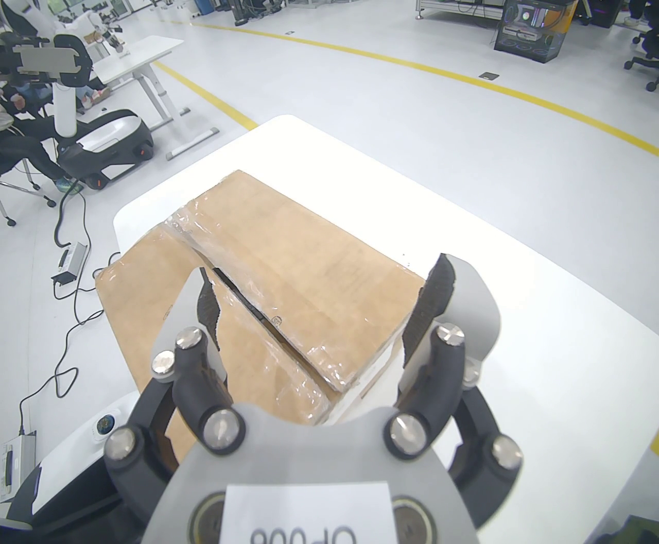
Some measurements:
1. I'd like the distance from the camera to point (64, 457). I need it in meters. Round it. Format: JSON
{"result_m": 0.6}
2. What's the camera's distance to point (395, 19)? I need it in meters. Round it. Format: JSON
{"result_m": 2.8}
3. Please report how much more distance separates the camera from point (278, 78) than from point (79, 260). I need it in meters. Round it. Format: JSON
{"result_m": 0.9}
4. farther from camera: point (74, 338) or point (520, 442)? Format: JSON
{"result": "point (74, 338)"}
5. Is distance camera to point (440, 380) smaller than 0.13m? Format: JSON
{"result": true}
